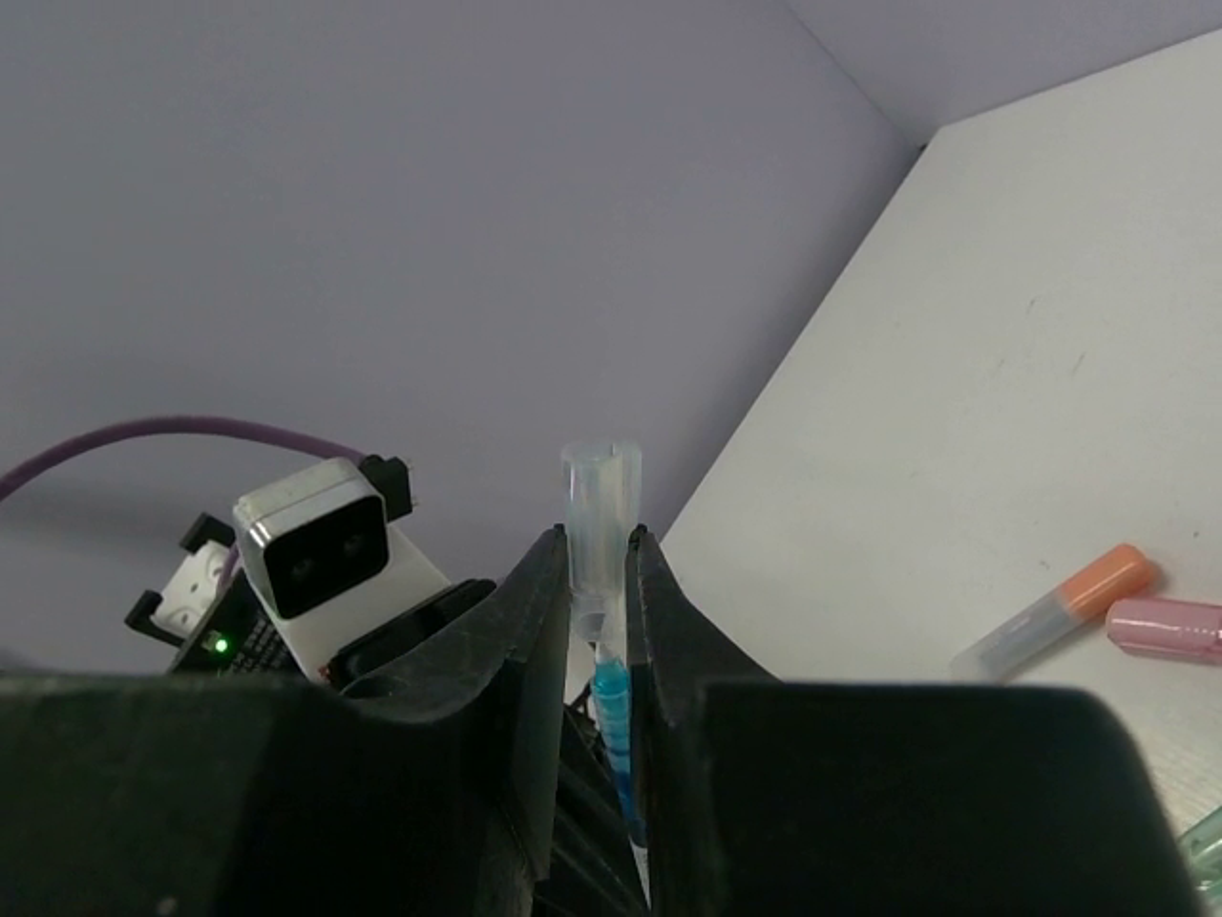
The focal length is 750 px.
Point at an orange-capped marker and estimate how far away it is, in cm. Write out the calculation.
Location: (1121, 572)
Opposite edges: (961, 677), (1145, 558)
Apparent size = √((1145 - 961)² + (677 - 558)²) = 219 px
Physical size ≈ 11.6 cm
Distance from the camera = focal length × physical size / apparent size = 750 × 11.6 / 219 = 39.7 cm
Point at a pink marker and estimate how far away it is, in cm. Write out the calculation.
Location: (1165, 629)
Opposite edges: (1162, 658), (1168, 601)
Apparent size = √((1168 - 1162)² + (658 - 601)²) = 57 px
Physical size ≈ 2.7 cm
Distance from the camera = focal length × physical size / apparent size = 750 × 2.7 / 57 = 35.5 cm
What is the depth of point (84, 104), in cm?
62.8
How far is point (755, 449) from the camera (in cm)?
77.9
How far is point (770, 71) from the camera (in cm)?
84.5
